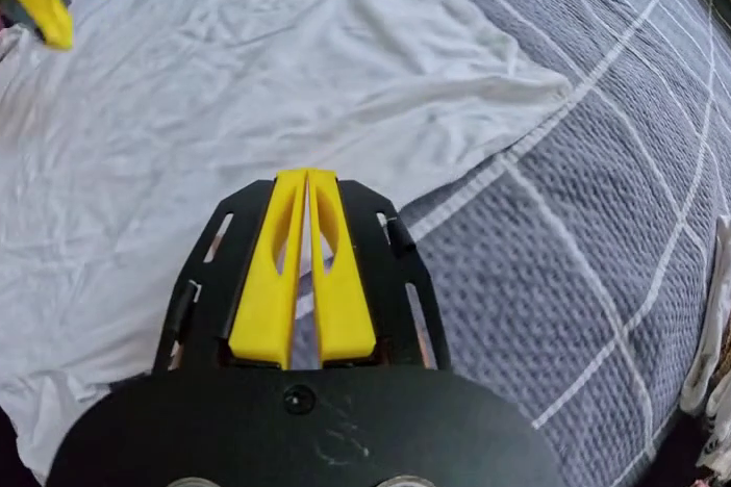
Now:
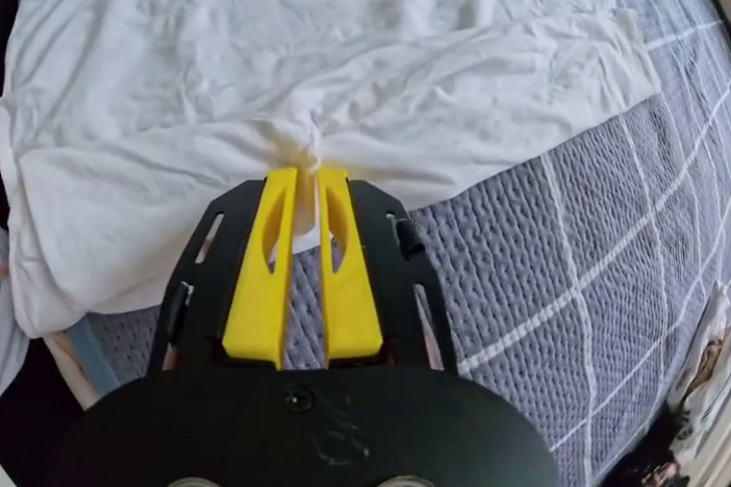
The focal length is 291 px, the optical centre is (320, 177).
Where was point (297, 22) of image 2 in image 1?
[68, 108]
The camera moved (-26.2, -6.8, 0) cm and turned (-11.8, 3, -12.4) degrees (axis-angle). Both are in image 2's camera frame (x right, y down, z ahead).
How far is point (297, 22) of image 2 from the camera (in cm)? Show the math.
Same point in image 1: (68, 108)
Lens distortion: too large to triangulate
Depth ≈ 22.0 cm
